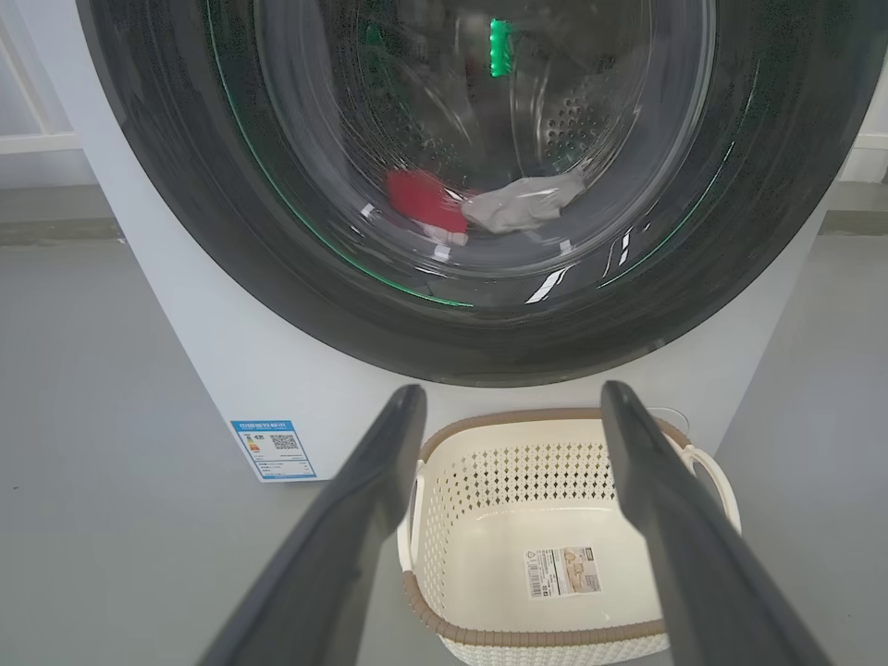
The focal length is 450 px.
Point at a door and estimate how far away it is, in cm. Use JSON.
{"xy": [198, 185], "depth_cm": 30.4}
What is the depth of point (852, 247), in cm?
111.6
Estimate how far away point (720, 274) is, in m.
0.352
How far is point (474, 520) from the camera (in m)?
0.535
